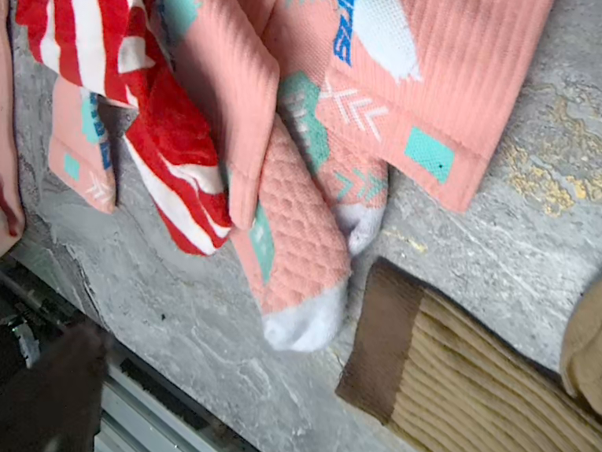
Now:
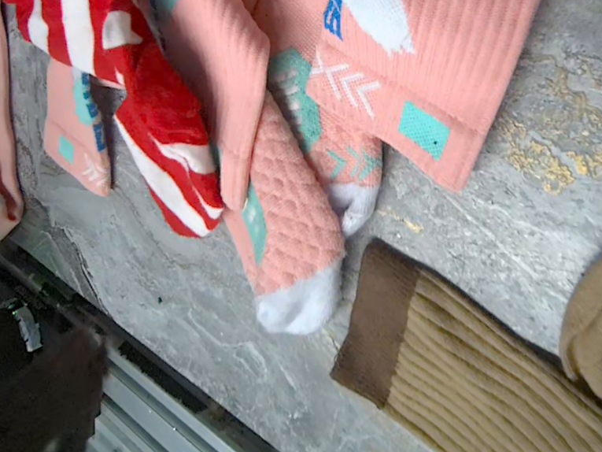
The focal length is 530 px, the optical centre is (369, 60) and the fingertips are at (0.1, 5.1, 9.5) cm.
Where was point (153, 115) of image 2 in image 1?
[165, 137]
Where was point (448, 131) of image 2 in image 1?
[453, 155]
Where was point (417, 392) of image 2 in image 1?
[420, 408]
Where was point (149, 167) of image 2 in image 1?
[158, 186]
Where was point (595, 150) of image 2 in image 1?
[593, 175]
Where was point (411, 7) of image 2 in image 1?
[419, 37]
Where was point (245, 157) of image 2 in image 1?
[254, 178]
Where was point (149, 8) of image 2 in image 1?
[161, 32]
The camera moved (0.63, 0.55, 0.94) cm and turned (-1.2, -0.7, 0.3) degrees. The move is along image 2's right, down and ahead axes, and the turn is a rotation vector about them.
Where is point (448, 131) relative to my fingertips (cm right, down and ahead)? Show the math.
Match in image 1: (453, 155)
Lens distortion: small
Without the rotation = (453, 155) rotated by (1.2, 0.7, -0.3) degrees = (460, 143)
Disparity in x = 460 - 448 = 12 px
Pixels from centre = 460 - 369 = 91 px
Depth = (focal length × move right - pixels from centre × move ahead) / disparity = (530 × 0.63 - 91 × 0.94) / 12 = (333.9 - 85.54) / 12 = 248.36 / 12 = 20.7 cm
Right of the camera ≈ 3.1 cm
Down from the camera ≈ 2.6 cm
Offset = (right, down, depth) - fingertips = (3.1, 2.6, 20.7) - (0.1, 5.1, 9.5) = (3.0, -2.5, 11.2) cm
Between the fingers? no
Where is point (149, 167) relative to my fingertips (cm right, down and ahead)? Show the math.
Match in image 1: (158, 186)
Lens distortion: small
Without the rotation = (158, 186) rotated by (1.2, 0.7, -0.3) degrees = (167, 175)
Disparity in x = 167 - 149 = 18 px
Pixels from centre = 167 - 369 = -202 px
Depth = (focal length × move right - pixels from centre × move ahead) / disparity = (530 × 0.63 - (-202) × 0.94) / 18 = (333.9 - (-189.88)) / 18 = 523.78 / 18 = 29.1 cm
Right of the camera ≈ -12.1 cm
Down from the camera ≈ 5.5 cm
Offset = (right, down, depth) - fingertips = (-12.1, 5.5, 29.1) - (0.1, 5.1, 9.5) = (-12.2, 0.4, 19.6) cm
Between the fingers? no
